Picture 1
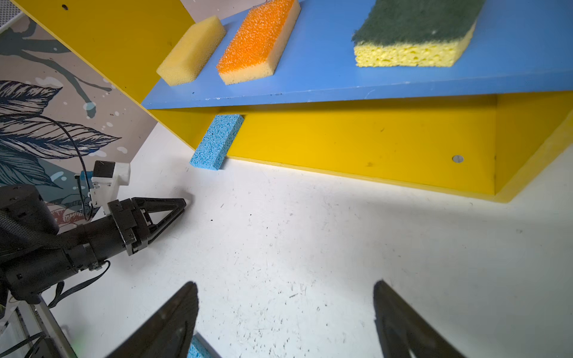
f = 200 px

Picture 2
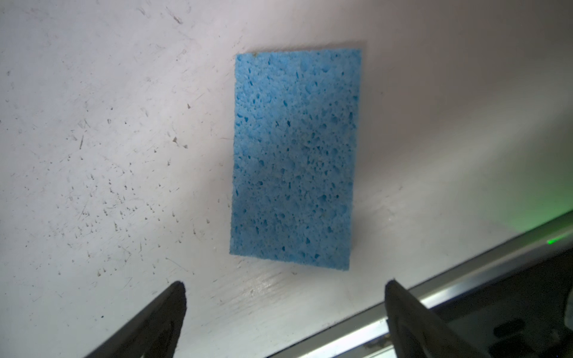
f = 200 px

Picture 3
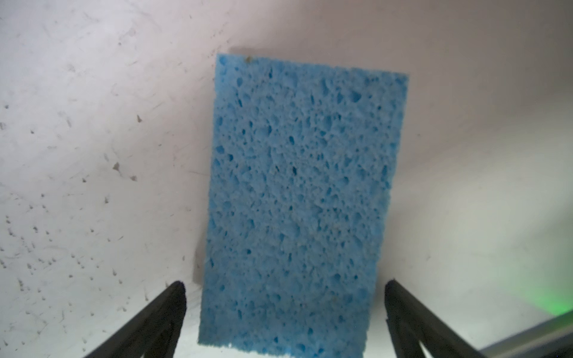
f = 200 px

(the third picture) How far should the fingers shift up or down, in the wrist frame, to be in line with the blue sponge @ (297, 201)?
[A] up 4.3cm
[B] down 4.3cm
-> [A] up 4.3cm
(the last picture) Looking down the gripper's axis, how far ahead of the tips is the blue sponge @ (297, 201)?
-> 0.7cm
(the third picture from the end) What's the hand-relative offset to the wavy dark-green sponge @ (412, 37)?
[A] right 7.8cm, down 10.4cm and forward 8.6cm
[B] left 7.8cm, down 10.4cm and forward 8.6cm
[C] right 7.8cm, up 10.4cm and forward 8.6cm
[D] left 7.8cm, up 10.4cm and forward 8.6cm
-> [C] right 7.8cm, up 10.4cm and forward 8.6cm
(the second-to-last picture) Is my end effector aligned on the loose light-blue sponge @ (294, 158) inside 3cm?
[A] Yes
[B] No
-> [B] No
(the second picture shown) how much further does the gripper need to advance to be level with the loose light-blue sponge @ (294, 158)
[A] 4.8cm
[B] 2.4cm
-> [A] 4.8cm
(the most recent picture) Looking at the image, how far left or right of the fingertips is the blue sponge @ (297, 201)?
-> Right 0.5cm
